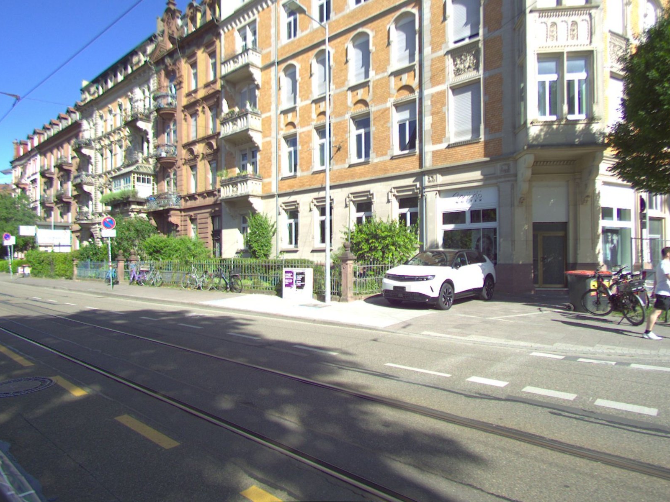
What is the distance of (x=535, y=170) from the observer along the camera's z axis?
51.3 ft

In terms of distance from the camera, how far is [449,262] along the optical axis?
1201 cm

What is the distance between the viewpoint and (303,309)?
1142 cm

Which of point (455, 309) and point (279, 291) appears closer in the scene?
point (455, 309)

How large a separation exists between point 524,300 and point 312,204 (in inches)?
492

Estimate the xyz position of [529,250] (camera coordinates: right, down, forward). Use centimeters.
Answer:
(711, -1, 1555)

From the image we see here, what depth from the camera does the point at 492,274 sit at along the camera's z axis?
14.0 metres

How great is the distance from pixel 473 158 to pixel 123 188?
27.5 meters

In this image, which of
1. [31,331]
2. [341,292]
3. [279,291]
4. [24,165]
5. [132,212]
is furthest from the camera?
[24,165]

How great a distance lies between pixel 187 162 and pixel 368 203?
1511cm

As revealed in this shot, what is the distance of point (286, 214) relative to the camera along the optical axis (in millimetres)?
24056

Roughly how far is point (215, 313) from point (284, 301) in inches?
96.7

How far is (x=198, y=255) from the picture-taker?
18923 millimetres

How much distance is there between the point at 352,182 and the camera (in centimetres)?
2047

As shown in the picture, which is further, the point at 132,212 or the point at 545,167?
the point at 132,212

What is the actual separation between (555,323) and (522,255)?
278 inches

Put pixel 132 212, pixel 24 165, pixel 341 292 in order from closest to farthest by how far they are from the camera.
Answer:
pixel 341 292 → pixel 132 212 → pixel 24 165

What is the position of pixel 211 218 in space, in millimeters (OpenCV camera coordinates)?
(-8539, -2228, 28706)

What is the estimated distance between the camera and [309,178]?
22.3m

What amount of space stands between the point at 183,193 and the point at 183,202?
66cm

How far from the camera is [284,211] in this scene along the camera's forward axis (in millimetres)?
23926

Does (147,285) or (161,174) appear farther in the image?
(161,174)

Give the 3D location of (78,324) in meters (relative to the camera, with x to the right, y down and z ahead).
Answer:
(-5.68, 1.59, 9.13)
